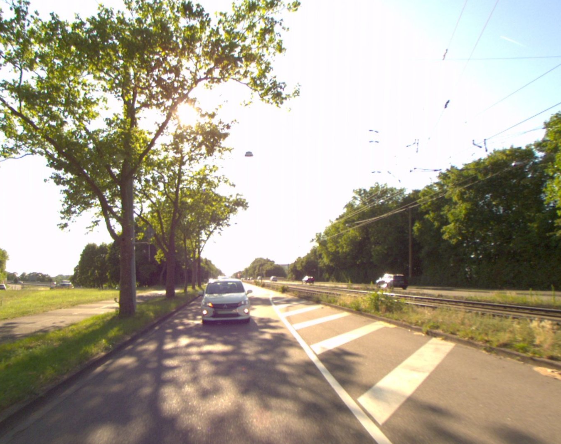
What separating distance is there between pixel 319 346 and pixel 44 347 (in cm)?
689

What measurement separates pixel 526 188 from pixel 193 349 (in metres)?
41.3

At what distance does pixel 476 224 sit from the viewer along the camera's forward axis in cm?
4166

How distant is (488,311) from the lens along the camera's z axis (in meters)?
17.9

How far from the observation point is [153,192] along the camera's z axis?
20.3 m

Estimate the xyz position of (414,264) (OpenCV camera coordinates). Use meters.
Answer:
(19.79, 6.67, 60.58)

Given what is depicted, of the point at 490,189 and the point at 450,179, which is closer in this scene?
the point at 490,189

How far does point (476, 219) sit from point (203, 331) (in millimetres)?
38981

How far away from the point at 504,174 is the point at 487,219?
4980 mm

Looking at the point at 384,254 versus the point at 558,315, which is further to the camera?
the point at 384,254

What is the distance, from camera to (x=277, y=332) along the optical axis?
433 inches

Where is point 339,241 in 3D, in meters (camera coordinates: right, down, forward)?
(11.64, 4.30, 81.74)

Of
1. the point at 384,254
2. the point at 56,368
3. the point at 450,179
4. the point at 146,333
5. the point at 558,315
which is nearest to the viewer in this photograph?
the point at 56,368

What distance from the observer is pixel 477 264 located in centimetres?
4488

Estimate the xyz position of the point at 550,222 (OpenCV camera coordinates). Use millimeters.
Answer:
(21971, 382, 35561)

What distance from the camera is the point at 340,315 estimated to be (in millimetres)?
15277

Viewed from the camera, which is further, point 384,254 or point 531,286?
point 384,254

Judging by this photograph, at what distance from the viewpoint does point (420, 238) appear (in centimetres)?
5365

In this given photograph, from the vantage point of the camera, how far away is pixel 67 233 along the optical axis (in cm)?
2171

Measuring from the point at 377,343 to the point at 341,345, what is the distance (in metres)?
0.88

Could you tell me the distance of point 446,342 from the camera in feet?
28.1

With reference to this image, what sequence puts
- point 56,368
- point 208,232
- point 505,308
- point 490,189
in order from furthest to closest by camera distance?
1. point 208,232
2. point 490,189
3. point 505,308
4. point 56,368

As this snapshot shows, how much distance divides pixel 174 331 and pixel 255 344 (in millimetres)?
3566
